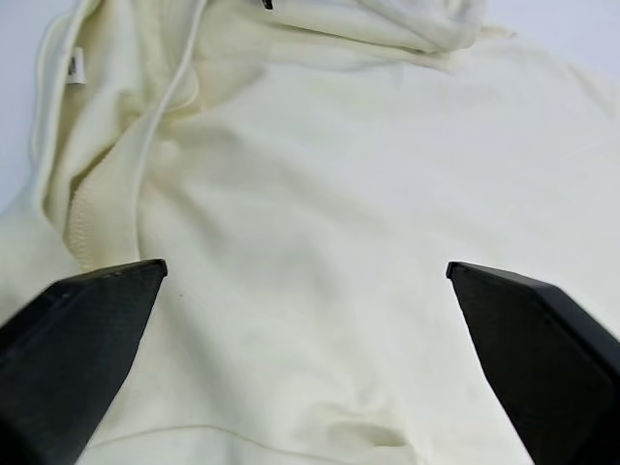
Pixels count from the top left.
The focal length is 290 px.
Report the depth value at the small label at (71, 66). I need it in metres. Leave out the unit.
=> 0.119
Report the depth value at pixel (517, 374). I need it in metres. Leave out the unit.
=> 0.067
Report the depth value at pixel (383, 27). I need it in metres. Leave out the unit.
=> 0.188
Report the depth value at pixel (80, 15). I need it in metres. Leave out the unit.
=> 0.126
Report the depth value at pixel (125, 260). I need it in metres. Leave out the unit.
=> 0.114
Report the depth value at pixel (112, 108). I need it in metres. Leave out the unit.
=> 0.120
